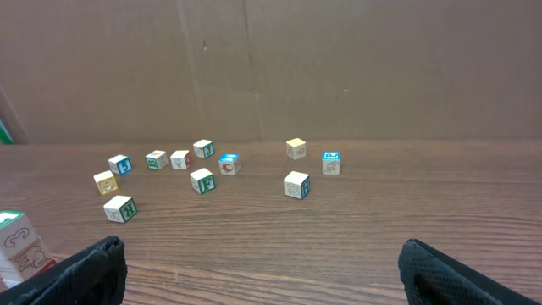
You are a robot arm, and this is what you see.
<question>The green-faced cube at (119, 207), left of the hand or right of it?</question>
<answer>Looks like left.</answer>
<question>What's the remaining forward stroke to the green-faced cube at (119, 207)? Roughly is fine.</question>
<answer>Approximately 261 mm.</answer>
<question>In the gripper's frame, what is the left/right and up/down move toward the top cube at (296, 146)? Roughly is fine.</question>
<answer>To line the gripper up with the top cube at (296, 146) in its own frame, it should move 52 mm to the right and 142 mm down.</answer>
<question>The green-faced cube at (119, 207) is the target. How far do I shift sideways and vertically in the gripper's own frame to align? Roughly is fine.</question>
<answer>It's 223 mm to the left and 174 mm down.</answer>
